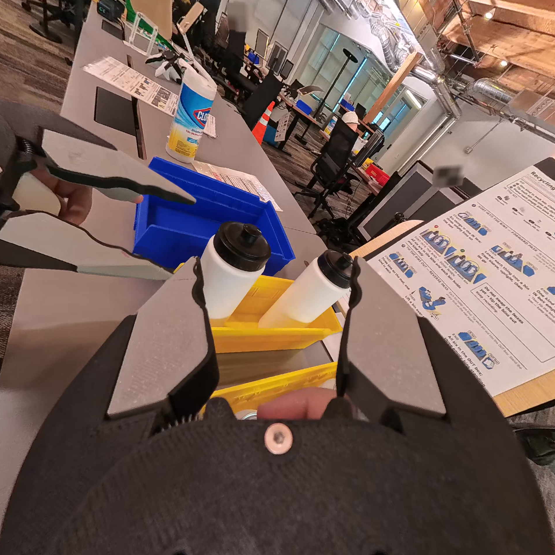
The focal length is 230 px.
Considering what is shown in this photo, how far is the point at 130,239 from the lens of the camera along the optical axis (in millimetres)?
437

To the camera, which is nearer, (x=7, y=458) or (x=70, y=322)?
(x=7, y=458)

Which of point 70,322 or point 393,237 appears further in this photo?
point 393,237

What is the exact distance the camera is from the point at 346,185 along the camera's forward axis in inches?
116.68

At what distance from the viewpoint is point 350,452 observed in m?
0.048

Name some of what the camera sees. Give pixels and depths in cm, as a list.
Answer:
- blue bin (191, 222): 55.7 cm
- wipes canister (191, 113): 62.7 cm
- can bin (270, 388): 31.0 cm
- desk (68, 303): 31.7 cm

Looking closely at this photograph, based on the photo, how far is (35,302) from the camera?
11.72 inches

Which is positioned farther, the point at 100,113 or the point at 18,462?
the point at 100,113

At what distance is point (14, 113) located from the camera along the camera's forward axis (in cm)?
14.6

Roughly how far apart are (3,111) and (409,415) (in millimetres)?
258

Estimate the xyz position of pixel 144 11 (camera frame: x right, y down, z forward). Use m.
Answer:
(-0.695, -1.400, 1.230)

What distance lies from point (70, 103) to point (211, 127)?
53.6 cm

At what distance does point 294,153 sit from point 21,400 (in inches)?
214.41

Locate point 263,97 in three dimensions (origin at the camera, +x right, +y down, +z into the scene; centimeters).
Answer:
(-11.6, -152.5, 198.3)

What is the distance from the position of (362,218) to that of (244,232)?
2.271 m

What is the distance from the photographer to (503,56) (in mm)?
3976

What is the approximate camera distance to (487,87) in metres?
4.366

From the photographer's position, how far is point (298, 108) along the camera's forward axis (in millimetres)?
4062
